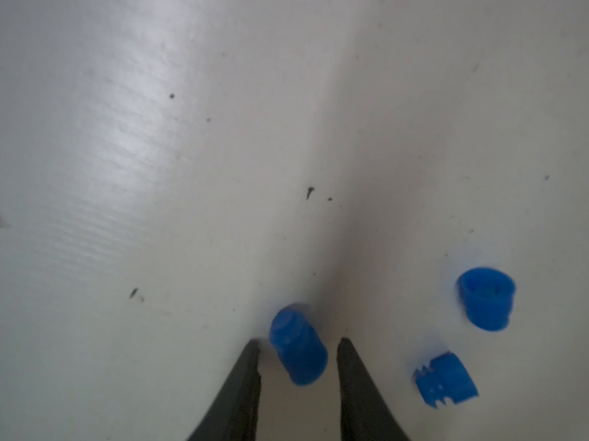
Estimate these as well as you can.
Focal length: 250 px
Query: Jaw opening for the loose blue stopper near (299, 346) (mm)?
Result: 16 millimetres.
